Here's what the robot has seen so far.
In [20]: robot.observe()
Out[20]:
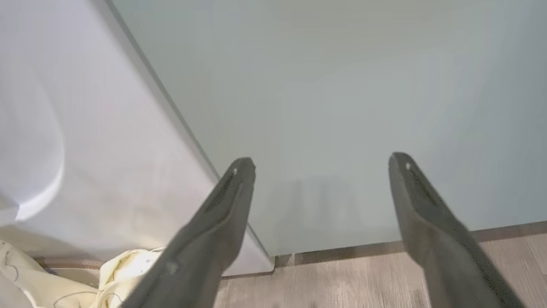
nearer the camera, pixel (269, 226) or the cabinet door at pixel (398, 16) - The cabinet door at pixel (398, 16).
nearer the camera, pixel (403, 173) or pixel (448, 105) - Pixel (403, 173).
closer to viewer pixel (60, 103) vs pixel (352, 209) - Pixel (60, 103).
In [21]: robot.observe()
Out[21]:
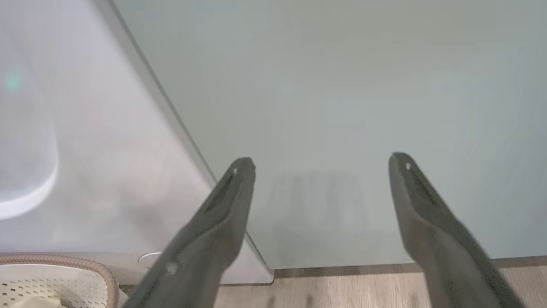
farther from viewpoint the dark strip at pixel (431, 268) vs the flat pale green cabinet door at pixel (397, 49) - The flat pale green cabinet door.
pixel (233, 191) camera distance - 9 cm.
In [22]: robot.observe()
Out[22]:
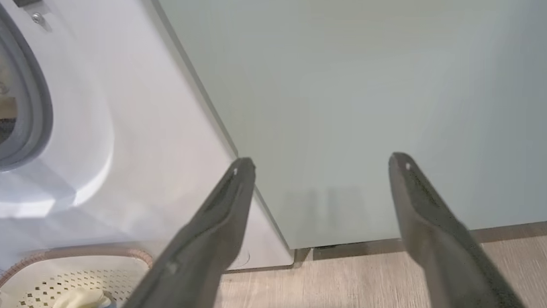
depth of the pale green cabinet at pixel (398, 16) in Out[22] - 22 cm.
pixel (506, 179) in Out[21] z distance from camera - 26 cm.
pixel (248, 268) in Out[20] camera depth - 51 cm.
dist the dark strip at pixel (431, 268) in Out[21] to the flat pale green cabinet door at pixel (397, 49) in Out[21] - 15 cm.
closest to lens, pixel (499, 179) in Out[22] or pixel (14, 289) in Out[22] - Pixel (499, 179) in Out[22].
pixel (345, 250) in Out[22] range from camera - 56 cm.
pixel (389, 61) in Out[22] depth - 25 cm.
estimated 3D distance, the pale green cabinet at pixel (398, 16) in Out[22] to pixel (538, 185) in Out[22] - 29 cm.
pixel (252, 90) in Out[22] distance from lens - 29 cm.
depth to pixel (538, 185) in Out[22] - 35 cm.
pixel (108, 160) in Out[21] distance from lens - 30 cm.
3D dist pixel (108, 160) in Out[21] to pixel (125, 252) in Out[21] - 19 cm.
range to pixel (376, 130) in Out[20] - 28 cm.
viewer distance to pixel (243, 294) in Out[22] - 57 cm.
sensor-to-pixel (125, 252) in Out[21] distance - 45 cm.
